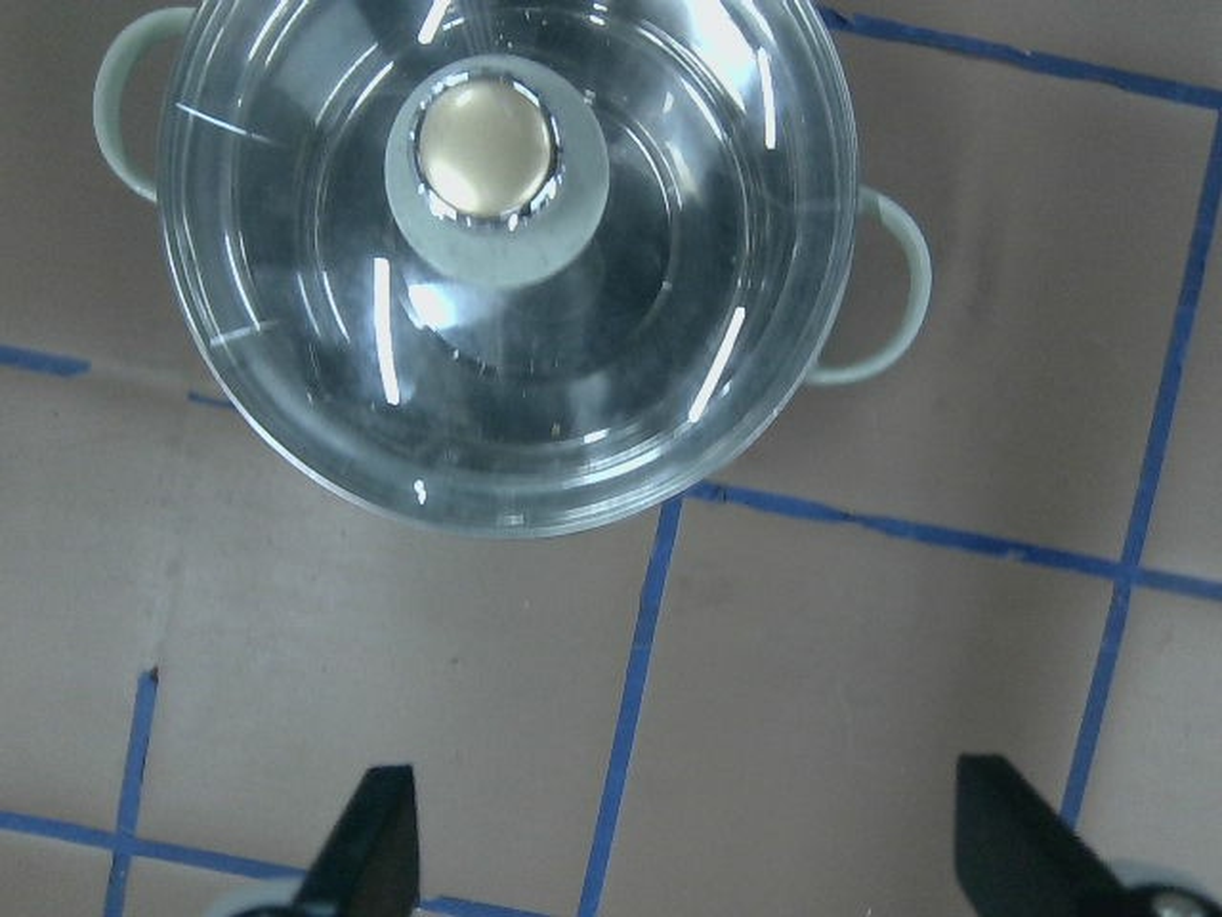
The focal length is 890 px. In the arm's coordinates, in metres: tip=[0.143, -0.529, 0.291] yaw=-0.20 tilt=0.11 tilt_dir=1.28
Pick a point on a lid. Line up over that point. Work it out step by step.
Lid: at (510, 256)
Where the gripper would land: (635, 569)
Error right in the picture ≈ -0.041 m
Error up in the picture ≈ 0.120 m
Picture right, in the arm's axes = (cos(yaw), sin(yaw)) = (cos(-0.20), sin(-0.20)) = (0.980, -0.199)
Picture up, in the arm's axes = (-sin(yaw), cos(yaw)) = (0.199, 0.980)
Move = error right * picture right + error up * picture up = -0.041 * (0.980, -0.199) + 0.120 * (0.199, 0.980) = (-0.016, 0.126) m
Target = tip + move = (0.143, -0.529) + (-0.016, 0.126) = (0.127, -0.403) m
Length of the move = sqrt((-0.016)^2 + 0.126^2) = 0.127 m
Lined up before moving (within 0.02 m)? 0.127 >= 0.02, so no
